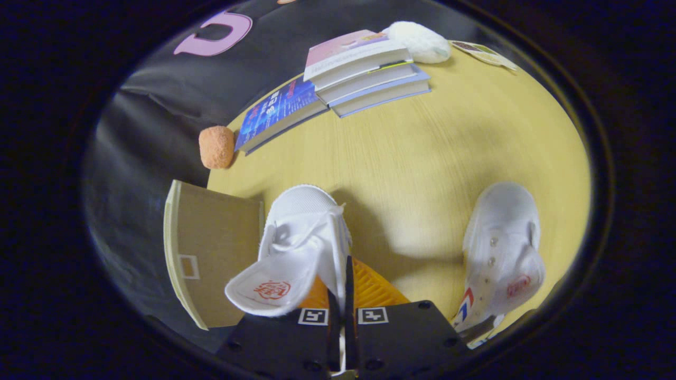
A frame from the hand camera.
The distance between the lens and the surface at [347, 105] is 0.248 m.
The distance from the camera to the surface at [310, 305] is 0.074 m.
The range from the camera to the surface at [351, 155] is 0.243 m.
